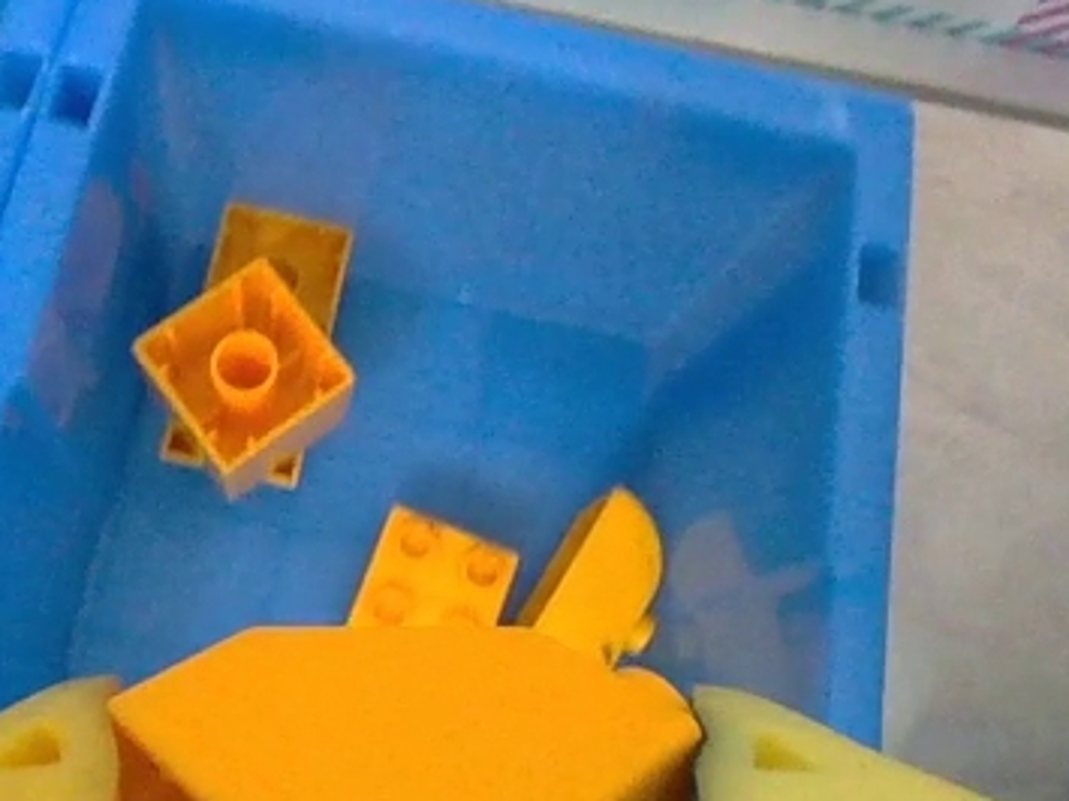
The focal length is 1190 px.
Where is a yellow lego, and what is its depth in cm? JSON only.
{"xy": [251, 374], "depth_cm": 23.9}
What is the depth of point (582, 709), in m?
0.081
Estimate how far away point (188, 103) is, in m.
0.240
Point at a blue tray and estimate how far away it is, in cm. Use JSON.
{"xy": [630, 254], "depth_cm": 26.9}
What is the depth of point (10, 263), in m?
0.188
